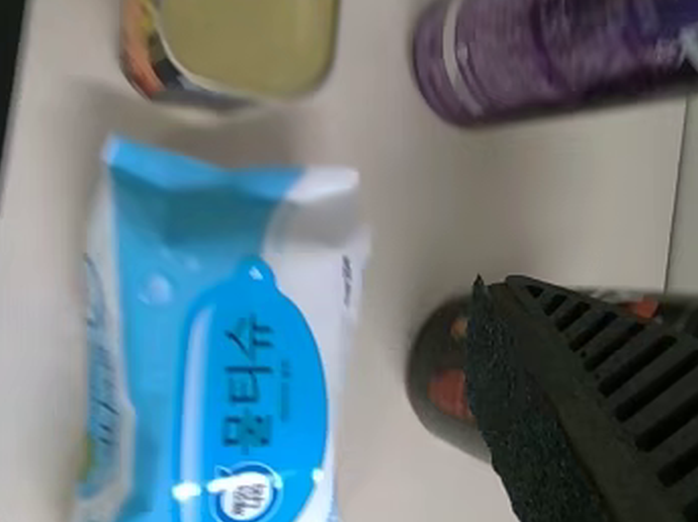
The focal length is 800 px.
As the crow flies, the point at column 660, row 510 to the wet wipes pack near column 217, row 395 is 153 millimetres.
For the wet wipes pack near column 217, row 395 versus the point at column 415, row 510, the deeper object is the point at column 415, row 510.
The distance from the camera to the dark bottle near column 444, row 375 is 291 millimetres.
The depth offset of the point at column 425, row 229 relative to the point at column 257, row 436 is 100 millimetres.
Measured from the camera, the point at column 423, row 401 is 303 millimetres away.
The z-distance from the camera to the point at column 280, row 150 is 284 millimetres.
The camera's distance to the point at column 118, row 377 is greater than its distance to the point at column 660, row 510 by 141 millimetres.
